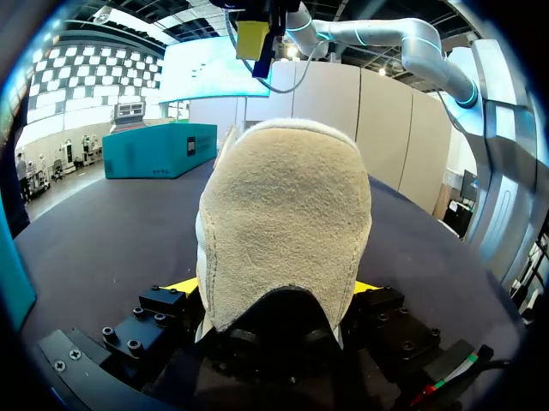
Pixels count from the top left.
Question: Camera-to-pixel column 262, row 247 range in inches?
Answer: 2.5

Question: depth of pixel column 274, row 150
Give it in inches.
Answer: 2.4

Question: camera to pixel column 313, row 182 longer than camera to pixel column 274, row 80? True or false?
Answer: False.

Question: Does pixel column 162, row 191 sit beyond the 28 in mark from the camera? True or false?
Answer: False.

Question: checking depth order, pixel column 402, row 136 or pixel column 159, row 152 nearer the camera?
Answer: pixel column 159, row 152

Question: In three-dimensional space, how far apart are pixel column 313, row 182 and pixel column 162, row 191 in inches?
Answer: 14.0

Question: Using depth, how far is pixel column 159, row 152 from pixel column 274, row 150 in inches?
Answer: 17.3

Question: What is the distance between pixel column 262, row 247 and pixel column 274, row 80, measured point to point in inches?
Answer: 96.2

